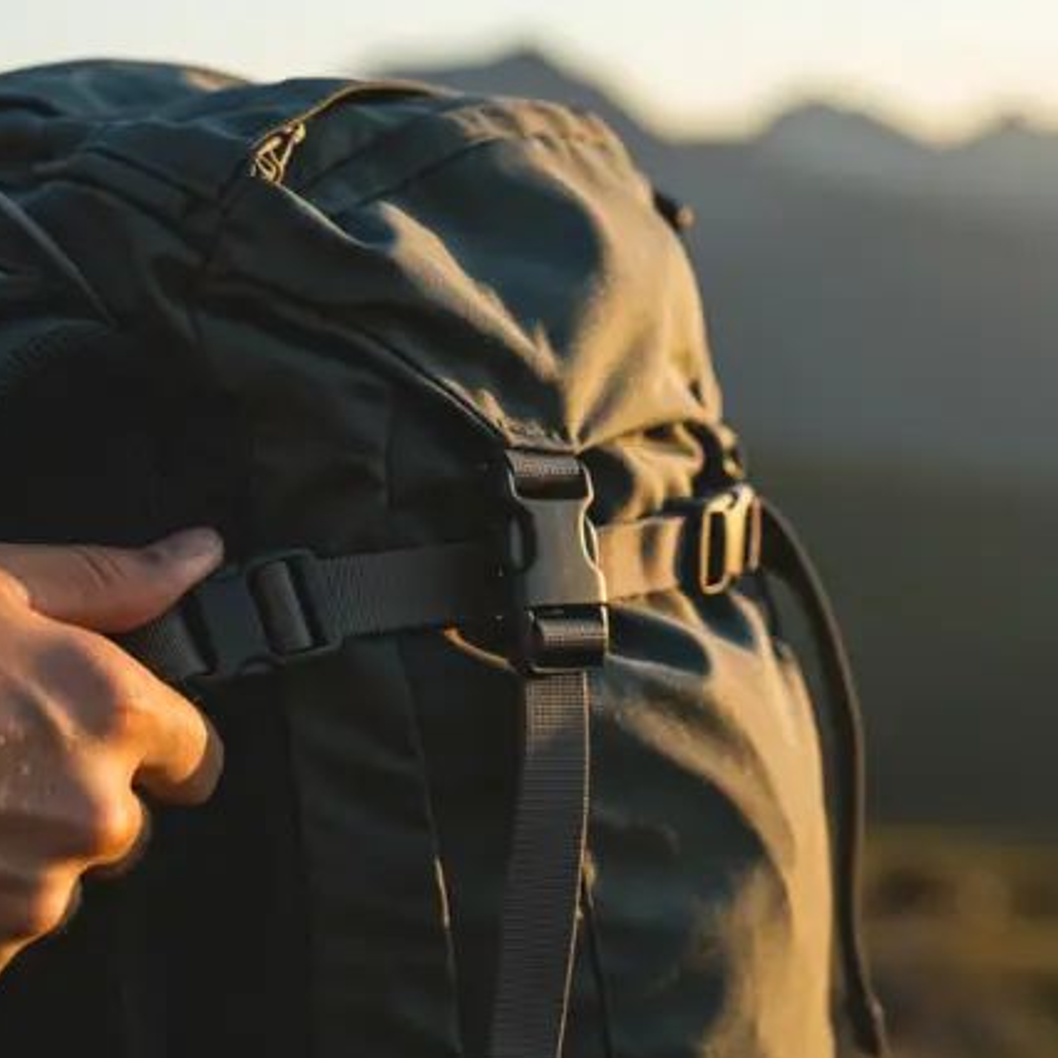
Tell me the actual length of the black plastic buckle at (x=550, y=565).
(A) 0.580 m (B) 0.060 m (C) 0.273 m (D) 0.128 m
B
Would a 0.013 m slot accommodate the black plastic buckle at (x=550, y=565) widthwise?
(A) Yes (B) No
B
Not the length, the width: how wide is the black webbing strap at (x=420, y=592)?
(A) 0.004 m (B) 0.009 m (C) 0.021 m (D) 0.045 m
C
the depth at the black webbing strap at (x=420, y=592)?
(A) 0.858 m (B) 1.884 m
A
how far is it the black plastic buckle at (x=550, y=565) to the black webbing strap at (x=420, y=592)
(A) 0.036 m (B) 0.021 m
A
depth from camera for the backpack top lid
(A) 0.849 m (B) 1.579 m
A
